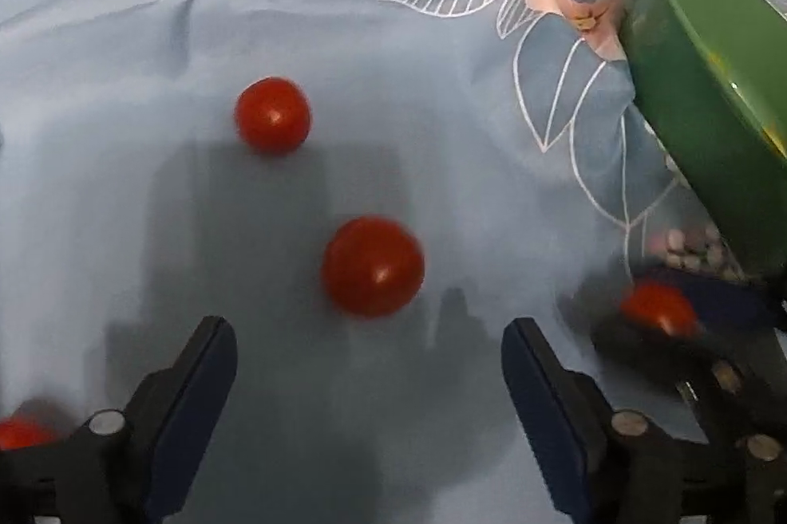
Drawing a vertical divider line midway between the red tomato at <373, 261> and the smaller tomato at <656, 305>, which side of it is the red tomato at <373, 261> on, right or left?
Answer:
left
If a divider were set up midway between the red tomato at <373, 261> and the smaller tomato at <656, 305>, which compartment would the smaller tomato at <656, 305> end up in, from the camera's view: right or left?
Answer:
right
